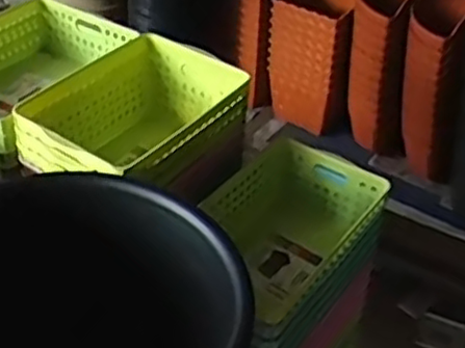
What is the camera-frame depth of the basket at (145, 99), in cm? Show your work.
Opposite edges: (35, 172), (226, 63)
Real span parallel to the image plane ≈ 28.6 cm
Span in pixels = √((226 − 35)² + (172 − 63)²) = 220 px
Focal length ≈ 730 px
Distance = focal length × real span ÷ span in pixels = 730 × 28.6 ÷ 220 = 94.9 cm
